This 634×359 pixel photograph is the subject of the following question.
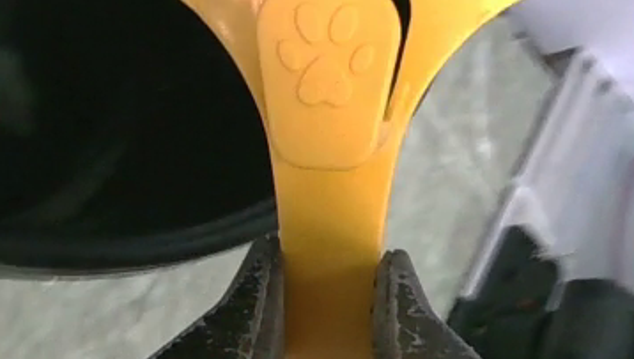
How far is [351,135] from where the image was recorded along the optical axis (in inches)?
4.60

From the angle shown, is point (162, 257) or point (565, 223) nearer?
point (162, 257)

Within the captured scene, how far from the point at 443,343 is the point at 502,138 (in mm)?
553

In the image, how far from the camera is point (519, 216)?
0.627 meters

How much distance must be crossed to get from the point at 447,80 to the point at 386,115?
1.627ft

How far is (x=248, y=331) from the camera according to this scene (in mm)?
103

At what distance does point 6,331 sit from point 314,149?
1.131ft

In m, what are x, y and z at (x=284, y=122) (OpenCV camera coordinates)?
(-0.005, -0.009, 0.117)

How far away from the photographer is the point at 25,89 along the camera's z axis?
1.902 ft

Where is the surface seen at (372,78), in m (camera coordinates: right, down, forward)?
(0.009, -0.015, 0.113)

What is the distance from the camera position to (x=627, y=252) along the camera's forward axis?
70.0 centimetres

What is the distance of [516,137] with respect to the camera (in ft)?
2.097

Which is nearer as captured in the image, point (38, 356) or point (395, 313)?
point (395, 313)

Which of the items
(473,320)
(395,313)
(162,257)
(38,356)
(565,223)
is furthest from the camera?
(565,223)

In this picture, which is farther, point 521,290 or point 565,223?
point 565,223

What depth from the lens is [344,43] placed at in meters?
0.112

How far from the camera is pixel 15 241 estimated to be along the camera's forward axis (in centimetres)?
16.7

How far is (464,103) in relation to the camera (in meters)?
0.610

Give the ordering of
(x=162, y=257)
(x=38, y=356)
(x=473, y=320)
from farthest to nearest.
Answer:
(x=473, y=320) → (x=38, y=356) → (x=162, y=257)

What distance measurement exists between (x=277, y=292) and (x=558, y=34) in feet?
2.052

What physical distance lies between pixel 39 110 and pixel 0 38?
60 mm

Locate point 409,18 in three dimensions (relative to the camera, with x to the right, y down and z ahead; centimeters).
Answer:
(1.5, -2.6, 12.2)
